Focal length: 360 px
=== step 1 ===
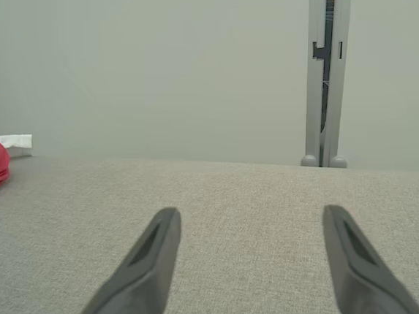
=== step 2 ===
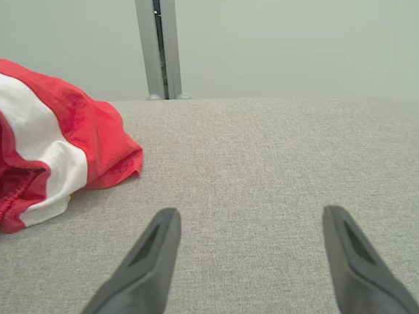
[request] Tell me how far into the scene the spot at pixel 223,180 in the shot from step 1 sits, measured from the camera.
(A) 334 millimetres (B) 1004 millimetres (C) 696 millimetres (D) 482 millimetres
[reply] (D)
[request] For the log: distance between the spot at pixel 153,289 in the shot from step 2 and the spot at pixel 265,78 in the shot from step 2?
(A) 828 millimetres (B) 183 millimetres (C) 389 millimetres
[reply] (A)
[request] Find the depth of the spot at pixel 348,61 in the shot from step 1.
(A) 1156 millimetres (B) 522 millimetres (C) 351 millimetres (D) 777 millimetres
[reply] (D)
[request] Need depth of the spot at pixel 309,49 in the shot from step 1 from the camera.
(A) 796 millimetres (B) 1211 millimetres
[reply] (A)
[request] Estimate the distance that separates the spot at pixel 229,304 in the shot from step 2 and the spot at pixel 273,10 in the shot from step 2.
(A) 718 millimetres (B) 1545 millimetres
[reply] (A)
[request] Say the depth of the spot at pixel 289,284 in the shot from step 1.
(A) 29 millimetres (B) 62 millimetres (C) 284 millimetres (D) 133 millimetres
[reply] (C)
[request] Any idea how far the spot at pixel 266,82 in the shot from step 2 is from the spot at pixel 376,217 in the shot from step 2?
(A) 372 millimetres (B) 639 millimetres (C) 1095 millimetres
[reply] (B)
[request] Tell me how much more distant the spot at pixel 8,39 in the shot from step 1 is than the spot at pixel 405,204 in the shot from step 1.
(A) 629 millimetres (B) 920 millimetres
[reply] (A)
